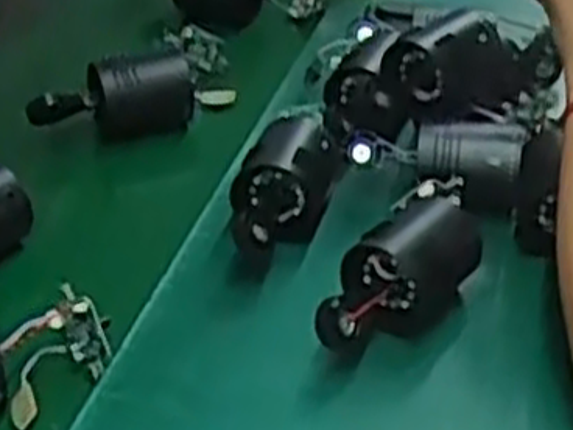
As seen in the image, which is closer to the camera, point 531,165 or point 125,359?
point 125,359

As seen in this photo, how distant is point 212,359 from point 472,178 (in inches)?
8.80

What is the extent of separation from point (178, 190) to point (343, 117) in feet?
0.521

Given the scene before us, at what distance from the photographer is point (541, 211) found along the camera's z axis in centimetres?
71.7

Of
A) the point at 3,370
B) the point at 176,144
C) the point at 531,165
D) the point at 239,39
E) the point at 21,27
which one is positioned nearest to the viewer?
the point at 3,370

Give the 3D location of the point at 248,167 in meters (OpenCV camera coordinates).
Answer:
(-0.024, -0.029, 0.712)

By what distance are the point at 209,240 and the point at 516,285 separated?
0.651ft

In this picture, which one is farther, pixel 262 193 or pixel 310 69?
pixel 310 69

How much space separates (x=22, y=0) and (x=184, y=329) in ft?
3.634

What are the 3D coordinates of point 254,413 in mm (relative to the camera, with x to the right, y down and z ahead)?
(-16, 100, 578)

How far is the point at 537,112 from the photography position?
2.666 feet

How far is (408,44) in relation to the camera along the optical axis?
77.8cm

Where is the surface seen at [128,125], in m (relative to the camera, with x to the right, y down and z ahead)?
(-0.121, -0.069, 0.884)

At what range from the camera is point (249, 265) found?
0.688 m

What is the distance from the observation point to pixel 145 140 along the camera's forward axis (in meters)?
0.887

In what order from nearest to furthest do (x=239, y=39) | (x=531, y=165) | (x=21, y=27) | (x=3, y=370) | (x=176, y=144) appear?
(x=3, y=370) < (x=531, y=165) < (x=176, y=144) < (x=239, y=39) < (x=21, y=27)

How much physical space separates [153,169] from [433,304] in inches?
12.32

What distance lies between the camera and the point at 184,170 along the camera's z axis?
88.2 centimetres

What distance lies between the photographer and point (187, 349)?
632 millimetres

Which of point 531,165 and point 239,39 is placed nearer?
point 531,165

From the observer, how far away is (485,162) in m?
0.738

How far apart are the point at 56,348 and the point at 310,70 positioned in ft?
1.213

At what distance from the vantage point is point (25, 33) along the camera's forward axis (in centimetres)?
168.4
